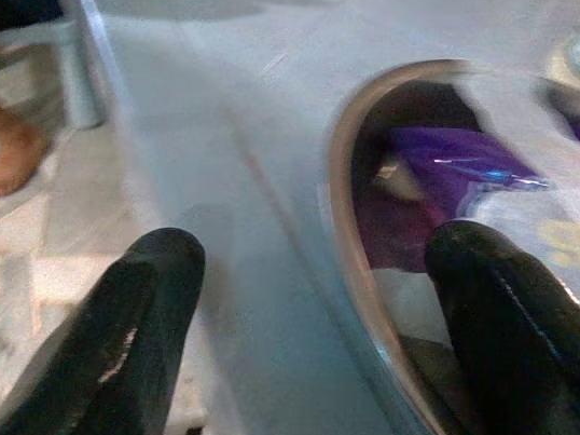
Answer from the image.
Is the spot at pixel [250, 388] farther from the camera than the spot at pixel [154, 91], or is it the other way around?

spot at pixel [154, 91]

2 m: is the spot at pixel [68, 238] farther than that from the camera? (yes/no)

No.

Measure the spot at pixel [68, 238] to the spot at pixel [409, 209], straight line. [m] Roughly is fine. Number only.

0.89

The spot at pixel [409, 209] — depth (m)? Roughly is fine. Number only.

0.13

Estimate the distance from the camera to the spot at pixel [275, 171]. [m] Roughly is fine. Number only.

0.14

What's the depth to the spot at pixel [540, 297] (m)? Roughly is fine. Number only.

0.07

What's the depth of the spot at pixel [248, 229] in this frame (m)? Roughly is fine. Number only.

0.12

